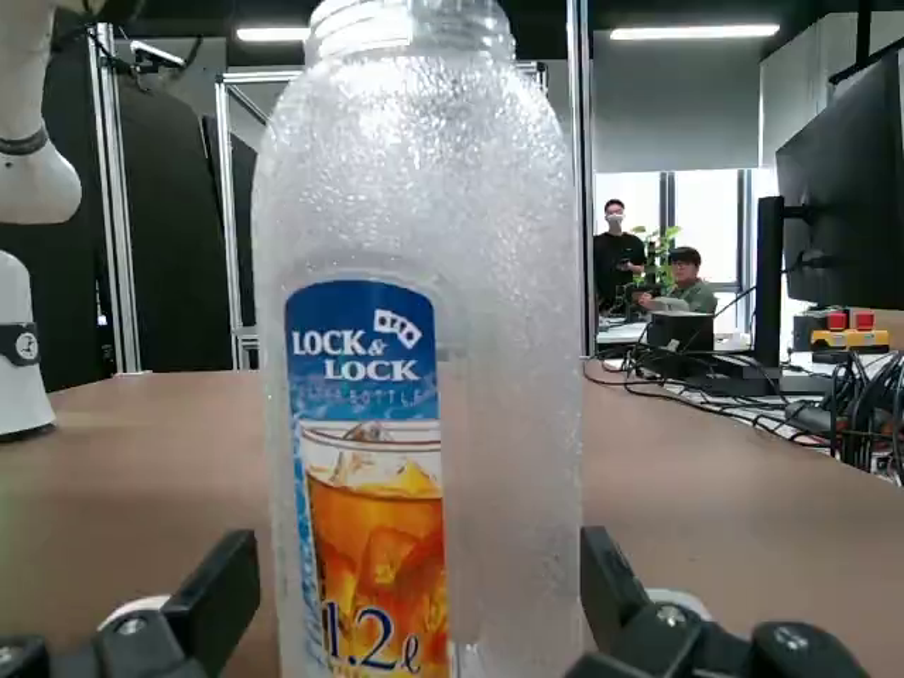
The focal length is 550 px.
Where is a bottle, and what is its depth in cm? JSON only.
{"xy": [423, 281], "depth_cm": 11.6}
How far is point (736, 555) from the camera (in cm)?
34.3
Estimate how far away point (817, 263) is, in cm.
90.9
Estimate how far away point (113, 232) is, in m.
1.38
